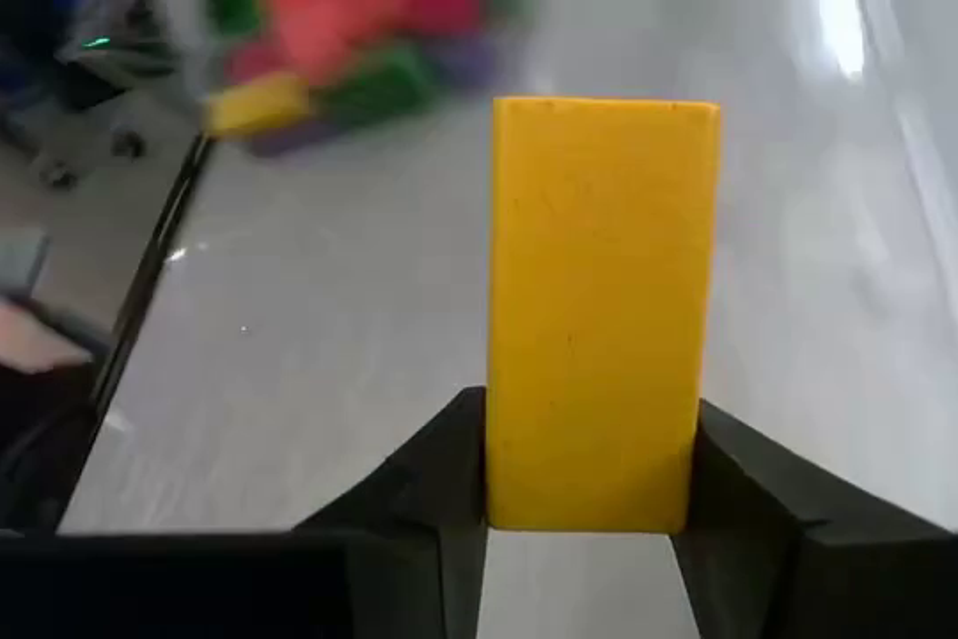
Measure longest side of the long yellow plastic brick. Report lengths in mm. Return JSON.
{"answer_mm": 58}
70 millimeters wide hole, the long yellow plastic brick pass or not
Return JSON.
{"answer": true}
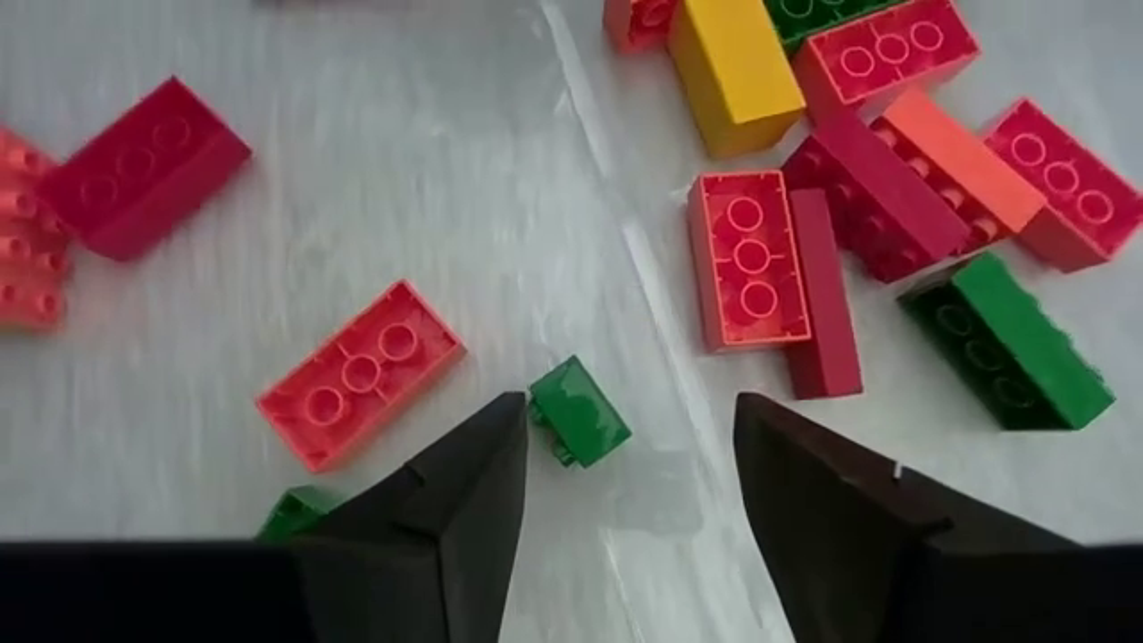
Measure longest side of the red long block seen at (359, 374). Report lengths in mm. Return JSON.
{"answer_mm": 65}
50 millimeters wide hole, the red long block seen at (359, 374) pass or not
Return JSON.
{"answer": true}
